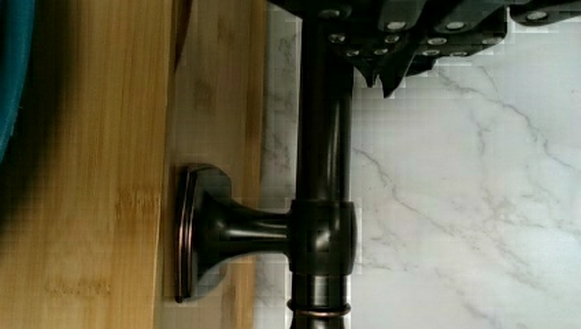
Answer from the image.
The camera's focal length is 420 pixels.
The depth of the surface at (395,247) minus the depth of the surface at (193,255) comes out to 10 centimeters.
The estimated depth of the surface at (82,59) from the camera is 13 centimeters.
The depth of the surface at (463,158) exceeds that of the surface at (62,173) by 11 centimeters.
The distance from the surface at (170,130) to the surface at (395,247) is 16 centimeters.
The surface at (170,130) lies at roughly 13 centimeters from the camera.
The scene depth at the surface at (66,270) is 13 centimeters.
